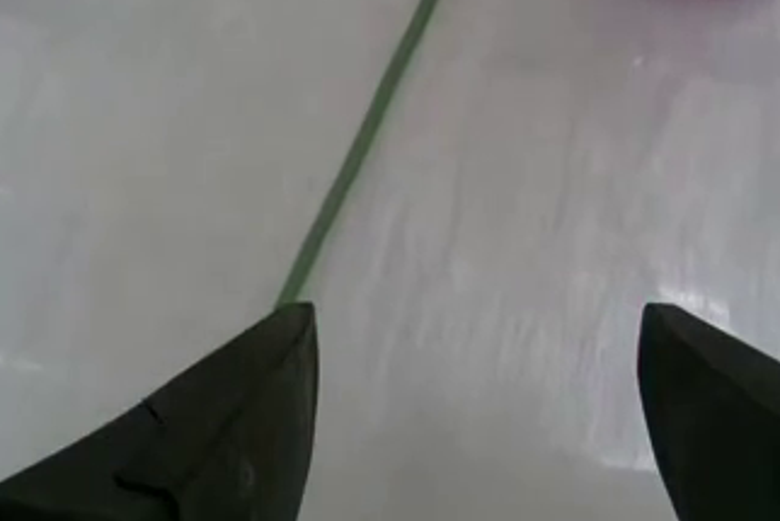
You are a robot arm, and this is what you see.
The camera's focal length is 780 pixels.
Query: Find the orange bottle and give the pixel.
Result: There isn't an orange bottle in this view.
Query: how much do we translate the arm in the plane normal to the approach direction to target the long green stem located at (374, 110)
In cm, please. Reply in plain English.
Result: Approximately 2.2 centimeters left and 0.0 centimeters up.
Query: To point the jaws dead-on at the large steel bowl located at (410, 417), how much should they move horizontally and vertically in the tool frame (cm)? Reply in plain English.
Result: I don't see any large steel bowl in this image.
